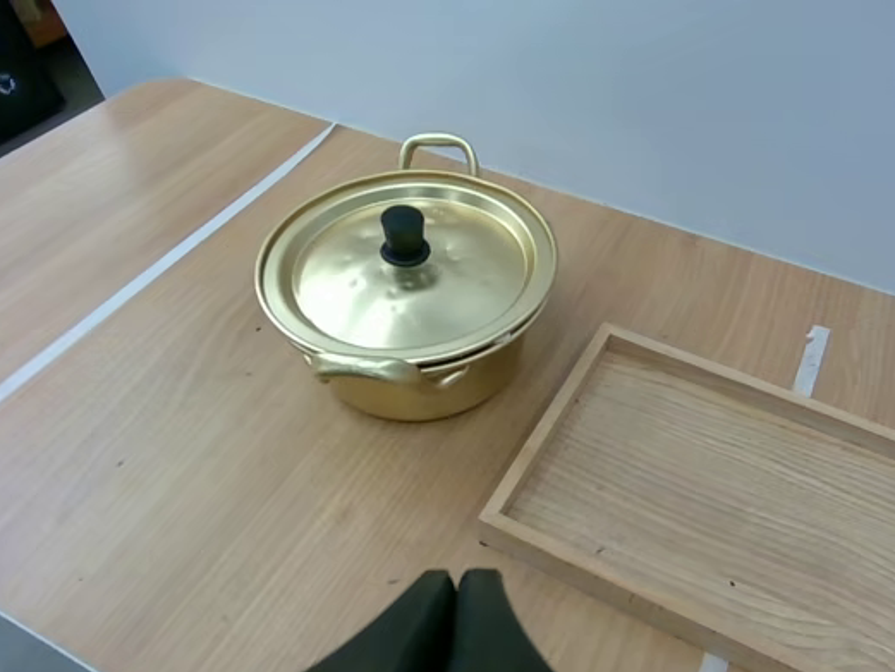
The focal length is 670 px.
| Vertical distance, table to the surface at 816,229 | 3.1 cm |
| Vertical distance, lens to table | 32.2 cm |
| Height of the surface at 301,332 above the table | 7.3 cm |
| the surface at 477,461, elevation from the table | 0.0 cm |
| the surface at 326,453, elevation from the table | 0.0 cm |
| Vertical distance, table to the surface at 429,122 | 2.7 cm |
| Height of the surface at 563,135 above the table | 4.8 cm |
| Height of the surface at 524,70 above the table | 9.0 cm |
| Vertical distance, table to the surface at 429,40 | 9.4 cm |
